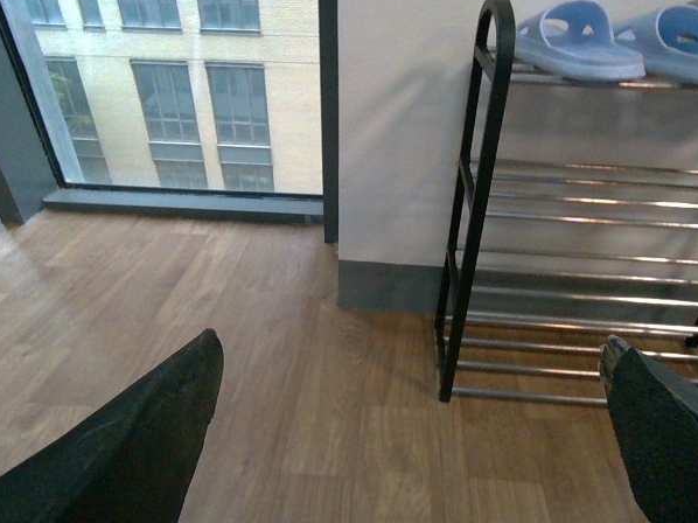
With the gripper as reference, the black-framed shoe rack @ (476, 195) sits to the right.
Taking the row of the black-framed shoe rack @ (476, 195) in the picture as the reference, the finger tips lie below it.
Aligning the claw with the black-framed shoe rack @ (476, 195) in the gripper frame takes 11.3cm right and 13.4cm down.
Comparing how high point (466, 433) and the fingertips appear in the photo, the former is lower.
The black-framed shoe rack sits 50.8cm from the camera.
